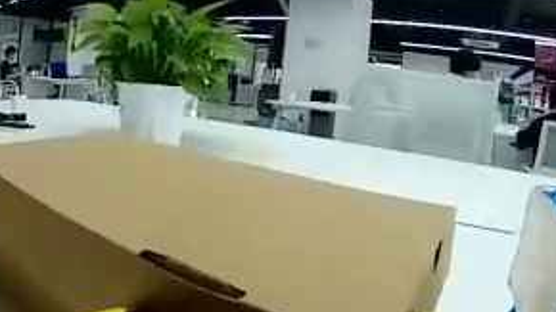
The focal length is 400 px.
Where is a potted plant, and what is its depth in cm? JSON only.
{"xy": [162, 50], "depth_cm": 75.8}
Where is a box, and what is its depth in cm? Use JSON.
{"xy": [277, 286], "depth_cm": 10.3}
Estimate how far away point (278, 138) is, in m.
1.082
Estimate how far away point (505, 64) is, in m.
4.773
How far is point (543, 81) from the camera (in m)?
2.747
